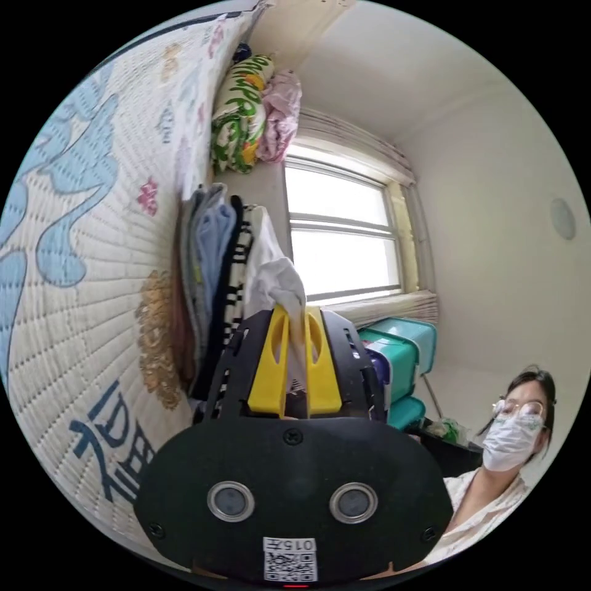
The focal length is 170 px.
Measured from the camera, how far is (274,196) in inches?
72.65

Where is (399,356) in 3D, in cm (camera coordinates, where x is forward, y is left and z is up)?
(136.3, -89.7, -49.3)

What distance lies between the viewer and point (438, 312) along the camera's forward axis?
3.085 meters

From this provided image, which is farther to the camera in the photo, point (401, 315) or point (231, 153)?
point (401, 315)

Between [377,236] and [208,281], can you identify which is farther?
[377,236]

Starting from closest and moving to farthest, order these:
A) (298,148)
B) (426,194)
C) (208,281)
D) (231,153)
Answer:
(208,281)
(231,153)
(298,148)
(426,194)

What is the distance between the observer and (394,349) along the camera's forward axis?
1.451m

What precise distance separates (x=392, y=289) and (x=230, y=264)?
341.4 cm

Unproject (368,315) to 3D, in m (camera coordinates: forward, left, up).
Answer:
(2.098, -0.879, -0.176)

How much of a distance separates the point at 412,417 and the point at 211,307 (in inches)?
81.92

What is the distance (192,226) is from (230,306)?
268 mm

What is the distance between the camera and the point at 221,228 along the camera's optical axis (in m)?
0.473

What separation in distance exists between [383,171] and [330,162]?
1072 mm

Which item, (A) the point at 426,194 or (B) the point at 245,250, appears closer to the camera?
(B) the point at 245,250

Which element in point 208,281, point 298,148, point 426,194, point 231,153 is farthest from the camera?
point 426,194

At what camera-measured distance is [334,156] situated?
2144 millimetres

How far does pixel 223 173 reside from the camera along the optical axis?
158.8cm

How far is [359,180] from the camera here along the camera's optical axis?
2.841 m

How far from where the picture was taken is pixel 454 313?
108.43 inches

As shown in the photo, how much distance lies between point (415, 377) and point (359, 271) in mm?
1934

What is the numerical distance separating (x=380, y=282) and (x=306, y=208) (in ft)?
6.230

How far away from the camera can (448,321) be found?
2.896m

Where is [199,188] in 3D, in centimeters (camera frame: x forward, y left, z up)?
(47.3, 34.7, 39.4)
